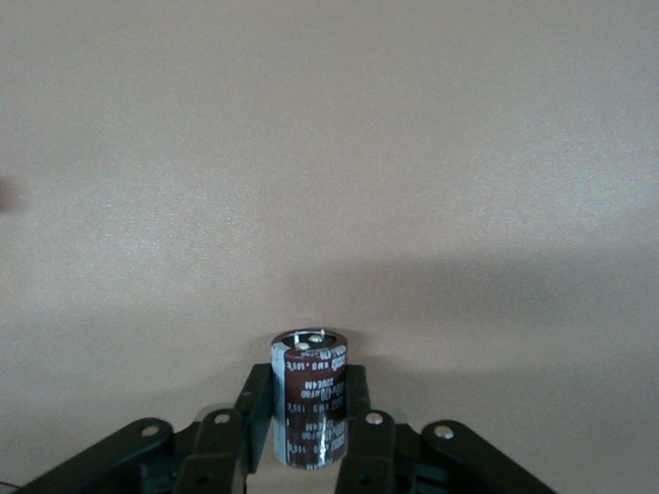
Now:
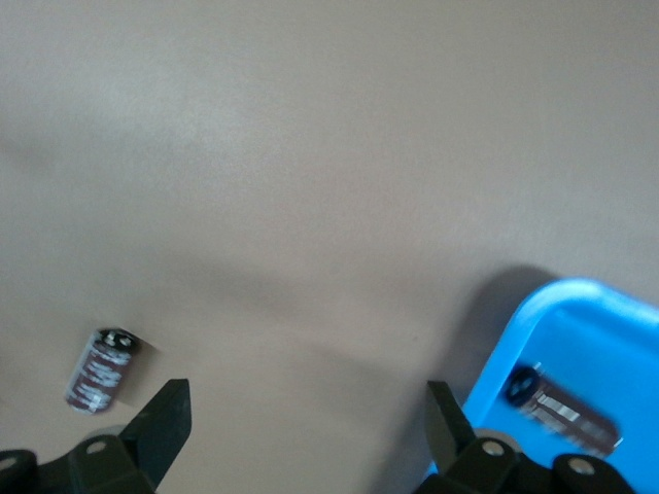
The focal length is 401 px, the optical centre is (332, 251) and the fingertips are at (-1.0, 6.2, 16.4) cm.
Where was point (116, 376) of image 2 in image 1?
[341, 386]
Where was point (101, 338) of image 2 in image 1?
[289, 346]
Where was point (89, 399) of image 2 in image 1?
[319, 443]
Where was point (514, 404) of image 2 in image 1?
out of view
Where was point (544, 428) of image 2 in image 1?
out of view
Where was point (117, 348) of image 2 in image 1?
[322, 346]
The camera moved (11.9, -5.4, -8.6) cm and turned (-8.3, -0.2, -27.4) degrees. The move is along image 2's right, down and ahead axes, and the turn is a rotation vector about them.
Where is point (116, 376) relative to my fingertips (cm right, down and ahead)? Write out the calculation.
Match in image 1: (341, 386)
Lens distortion: small
With the camera's turn undone = (341, 386) rotated by (8.3, 0.2, 27.4) degrees = (294, 316)
Shift in x = 294 - 116 = 178 px
Pixels from centre = 294 - 332 = -38 px
Depth = (focal length * move right - pixels from centre * move ahead) / shift = (401 * 11.9 - (-38) * (-8.6)) / 178 = (4771.9 - 326.8) / 178 = 4445.1 / 178 = 25.0 cm
Right of the camera: about -13.7 cm
Down from the camera: about 7.8 cm
Offset = (right, down, depth) - fingertips = (-13.7, 7.8, 25.0) - (-1.0, 6.2, 16.4) = (-12.7, 1.6, 8.6) cm
Between the fingers? no
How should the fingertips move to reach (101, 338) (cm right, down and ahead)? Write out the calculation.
Match in image 1: (289, 346)
Lens distortion: small
With the camera's turn undone = (289, 346) rotated by (8.3, 0.2, 27.4) degrees = (267, 259)
Shift in x = 267 - 101 = 166 px
Pixels from centre = 267 - 332 = -65 px
Depth = (focal length * move right - pixels from centre * move ahead) / shift = (401 * 11.9 - (-65) * (-8.6)) / 166 = (4771.9 - 559) / 166 = 4212.9 / 166 = 25.4 cm
Right of the camera: about -14.8 cm
Down from the camera: about 5.6 cm
Offset = (right, down, depth) - fingertips = (-14.8, 5.6, 25.4) - (-1.0, 6.2, 16.4) = (-13.8, -0.6, 9.0) cm
Between the fingers? no
